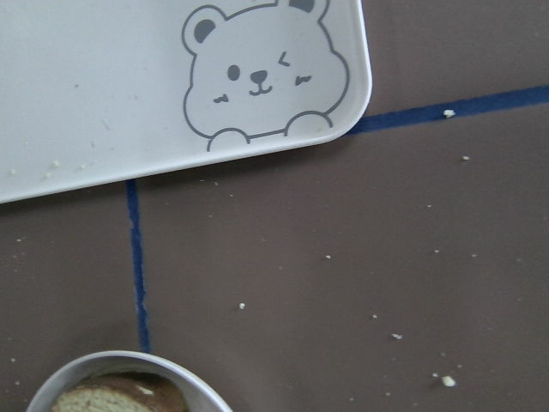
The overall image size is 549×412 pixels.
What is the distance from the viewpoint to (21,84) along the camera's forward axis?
32.4 centimetres

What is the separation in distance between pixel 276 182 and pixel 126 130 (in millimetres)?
123

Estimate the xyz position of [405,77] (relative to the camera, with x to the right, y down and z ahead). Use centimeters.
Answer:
(8.0, -7.8, 24.4)

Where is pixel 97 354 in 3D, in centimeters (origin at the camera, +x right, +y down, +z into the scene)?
(-12.4, 10.4, 27.7)

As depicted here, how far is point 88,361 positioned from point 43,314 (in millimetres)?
75

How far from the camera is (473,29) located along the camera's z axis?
234 millimetres

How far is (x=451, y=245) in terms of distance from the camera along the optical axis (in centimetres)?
23.9

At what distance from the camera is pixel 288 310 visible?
26.7cm

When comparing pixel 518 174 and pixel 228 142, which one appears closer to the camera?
pixel 518 174

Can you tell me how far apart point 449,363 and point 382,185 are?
4.52 inches

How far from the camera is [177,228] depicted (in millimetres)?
288

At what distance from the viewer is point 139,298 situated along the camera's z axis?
0.978 feet

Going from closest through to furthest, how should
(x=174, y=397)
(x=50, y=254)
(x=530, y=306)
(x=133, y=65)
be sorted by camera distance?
(x=530, y=306) < (x=174, y=397) < (x=133, y=65) < (x=50, y=254)

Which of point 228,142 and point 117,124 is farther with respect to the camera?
point 117,124

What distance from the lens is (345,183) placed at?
25.5 centimetres

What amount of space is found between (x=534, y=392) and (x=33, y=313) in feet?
1.190

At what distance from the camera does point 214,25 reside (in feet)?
0.907

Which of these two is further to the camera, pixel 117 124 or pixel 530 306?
pixel 117 124

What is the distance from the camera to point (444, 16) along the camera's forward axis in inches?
9.36

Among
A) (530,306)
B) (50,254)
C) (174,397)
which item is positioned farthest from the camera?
(50,254)

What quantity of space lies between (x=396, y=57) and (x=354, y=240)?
11.7 centimetres

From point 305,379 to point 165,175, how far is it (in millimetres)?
173

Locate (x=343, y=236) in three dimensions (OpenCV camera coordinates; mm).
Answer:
(44, 21, 256)
